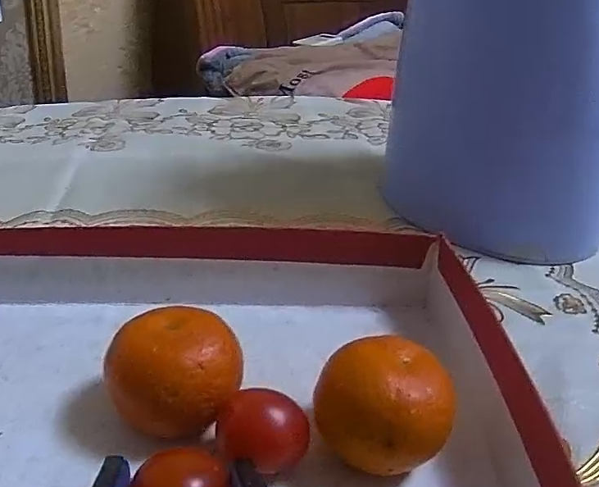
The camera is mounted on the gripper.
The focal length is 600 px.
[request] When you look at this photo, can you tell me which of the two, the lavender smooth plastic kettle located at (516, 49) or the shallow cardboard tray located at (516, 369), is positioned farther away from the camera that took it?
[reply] The lavender smooth plastic kettle
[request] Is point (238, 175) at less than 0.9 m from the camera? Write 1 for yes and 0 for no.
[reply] 1
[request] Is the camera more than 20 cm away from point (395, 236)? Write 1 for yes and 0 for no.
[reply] 1
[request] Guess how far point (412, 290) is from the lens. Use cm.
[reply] 25.7 cm
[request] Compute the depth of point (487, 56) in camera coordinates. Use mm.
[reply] 299 mm
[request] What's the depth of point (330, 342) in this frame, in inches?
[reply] 9.3 in
